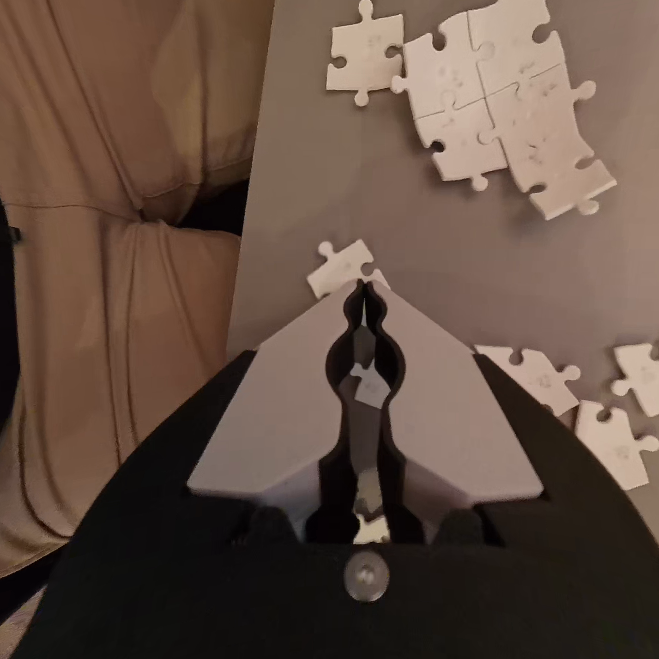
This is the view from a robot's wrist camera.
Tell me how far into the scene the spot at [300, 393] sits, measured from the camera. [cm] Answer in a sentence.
I'd say 8.5 cm.
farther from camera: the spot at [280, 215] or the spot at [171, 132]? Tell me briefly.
The spot at [171, 132], by depth.
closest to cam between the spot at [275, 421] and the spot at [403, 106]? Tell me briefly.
The spot at [275, 421].
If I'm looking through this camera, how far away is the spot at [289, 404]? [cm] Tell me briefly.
Depth: 8.2 cm.
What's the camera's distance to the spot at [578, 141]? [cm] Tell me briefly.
Somewhere near 12.1 cm.
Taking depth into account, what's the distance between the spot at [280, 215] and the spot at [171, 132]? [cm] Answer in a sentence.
I get 14.1 cm.
